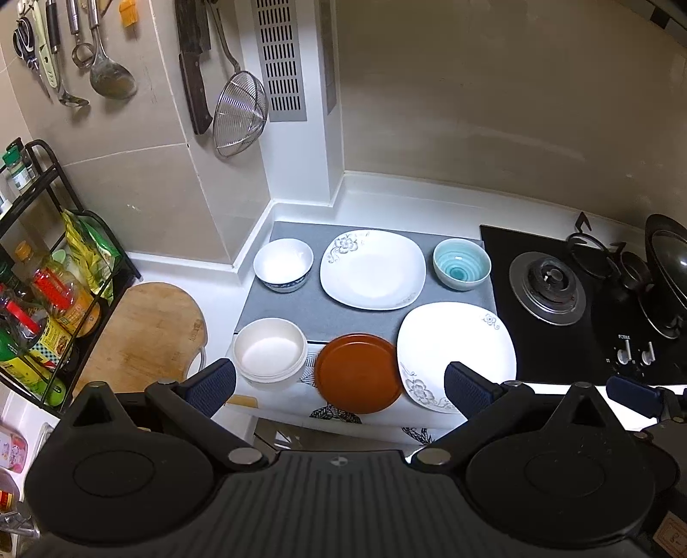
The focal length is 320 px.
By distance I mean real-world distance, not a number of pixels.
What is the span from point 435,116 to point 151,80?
0.593m

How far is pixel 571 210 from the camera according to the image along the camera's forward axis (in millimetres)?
724

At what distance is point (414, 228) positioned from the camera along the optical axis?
0.756 metres

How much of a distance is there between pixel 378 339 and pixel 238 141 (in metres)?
0.424

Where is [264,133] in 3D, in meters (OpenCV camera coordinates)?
(-0.162, -0.328, 0.619)

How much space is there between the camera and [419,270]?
632mm

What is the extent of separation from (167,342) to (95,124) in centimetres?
44.0

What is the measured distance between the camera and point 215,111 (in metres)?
0.414

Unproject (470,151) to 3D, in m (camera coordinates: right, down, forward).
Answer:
(0.320, -0.336, 0.700)

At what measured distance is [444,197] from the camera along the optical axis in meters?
0.805

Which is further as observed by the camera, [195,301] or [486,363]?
[195,301]

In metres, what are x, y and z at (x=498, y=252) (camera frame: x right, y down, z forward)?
(0.371, -0.084, 0.695)

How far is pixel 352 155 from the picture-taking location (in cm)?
78.4

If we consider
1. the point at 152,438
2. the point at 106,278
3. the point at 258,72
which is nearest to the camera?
the point at 152,438

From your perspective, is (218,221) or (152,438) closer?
(152,438)

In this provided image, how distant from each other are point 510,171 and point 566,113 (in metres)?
0.229

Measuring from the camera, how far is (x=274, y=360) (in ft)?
1.791

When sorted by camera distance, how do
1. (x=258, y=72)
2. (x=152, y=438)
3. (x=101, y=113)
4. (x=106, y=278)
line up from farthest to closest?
1. (x=106, y=278)
2. (x=258, y=72)
3. (x=101, y=113)
4. (x=152, y=438)

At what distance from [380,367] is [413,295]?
15.8 cm

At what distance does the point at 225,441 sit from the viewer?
0.221 ft

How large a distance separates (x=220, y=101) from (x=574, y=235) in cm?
90.2

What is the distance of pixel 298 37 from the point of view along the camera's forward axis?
0.445 meters

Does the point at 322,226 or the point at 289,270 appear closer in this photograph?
the point at 289,270
